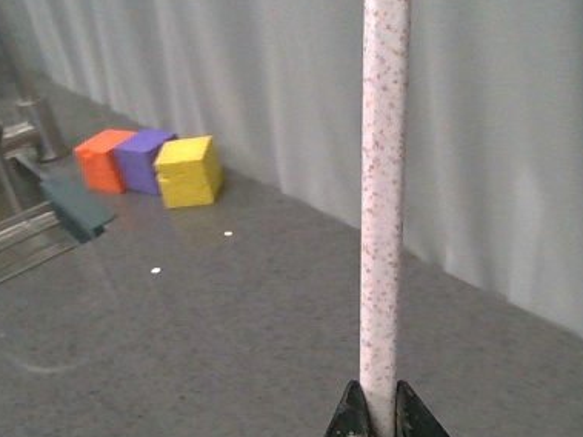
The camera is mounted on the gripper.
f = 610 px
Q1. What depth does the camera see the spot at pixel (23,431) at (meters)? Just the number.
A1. 0.478

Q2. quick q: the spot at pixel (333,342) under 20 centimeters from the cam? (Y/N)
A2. N

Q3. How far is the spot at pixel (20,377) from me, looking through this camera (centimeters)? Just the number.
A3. 53.7

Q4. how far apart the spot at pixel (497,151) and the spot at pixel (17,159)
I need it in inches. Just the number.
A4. 29.6

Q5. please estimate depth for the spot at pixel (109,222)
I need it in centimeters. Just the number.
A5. 77.3

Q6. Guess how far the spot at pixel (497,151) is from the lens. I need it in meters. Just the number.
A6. 0.451

